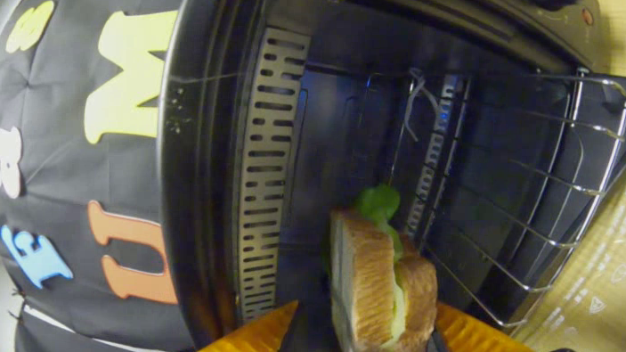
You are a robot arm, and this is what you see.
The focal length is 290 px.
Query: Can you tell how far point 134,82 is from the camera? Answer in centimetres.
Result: 50.8 cm
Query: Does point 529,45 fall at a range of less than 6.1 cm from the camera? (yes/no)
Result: No
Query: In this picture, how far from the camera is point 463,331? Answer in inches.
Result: 3.5 in
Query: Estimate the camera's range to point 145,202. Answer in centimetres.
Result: 56.7 cm
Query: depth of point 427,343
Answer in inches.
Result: 3.5 in
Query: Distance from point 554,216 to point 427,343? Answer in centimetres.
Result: 9.4 cm
